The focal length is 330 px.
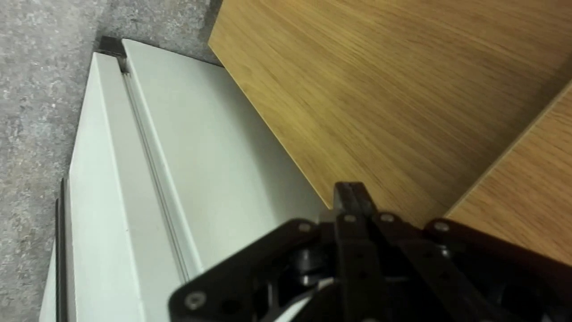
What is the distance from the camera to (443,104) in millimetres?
272

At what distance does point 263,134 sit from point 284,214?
19.8 cm

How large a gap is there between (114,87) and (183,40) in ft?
0.994

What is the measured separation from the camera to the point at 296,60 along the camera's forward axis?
1.412 ft

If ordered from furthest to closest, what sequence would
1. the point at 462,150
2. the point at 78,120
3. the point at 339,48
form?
the point at 78,120
the point at 339,48
the point at 462,150

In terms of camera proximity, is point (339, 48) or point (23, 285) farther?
point (23, 285)

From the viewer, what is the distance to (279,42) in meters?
0.468

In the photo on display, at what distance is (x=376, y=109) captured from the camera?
12.66 inches

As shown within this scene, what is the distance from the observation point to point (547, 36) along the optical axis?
0.732 ft

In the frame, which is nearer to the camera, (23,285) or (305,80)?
(305,80)

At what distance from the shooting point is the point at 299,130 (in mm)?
407

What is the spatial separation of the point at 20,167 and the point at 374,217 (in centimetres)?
93.0

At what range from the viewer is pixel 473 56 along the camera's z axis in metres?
0.259

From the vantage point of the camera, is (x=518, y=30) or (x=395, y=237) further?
(x=518, y=30)

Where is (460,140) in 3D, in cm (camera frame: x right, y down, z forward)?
(13.6, -1.7, 25.6)

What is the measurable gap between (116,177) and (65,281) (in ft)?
0.975

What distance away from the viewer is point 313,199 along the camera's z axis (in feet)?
1.582

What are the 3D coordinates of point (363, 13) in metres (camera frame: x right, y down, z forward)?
(0.082, -0.160, 0.353)

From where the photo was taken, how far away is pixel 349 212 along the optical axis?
5.20 inches

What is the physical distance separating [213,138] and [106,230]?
0.642 feet

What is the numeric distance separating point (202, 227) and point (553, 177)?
0.298 meters

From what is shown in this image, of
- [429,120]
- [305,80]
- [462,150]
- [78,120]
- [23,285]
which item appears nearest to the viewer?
[462,150]

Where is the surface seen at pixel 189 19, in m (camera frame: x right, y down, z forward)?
(-0.222, -0.323, 0.745)
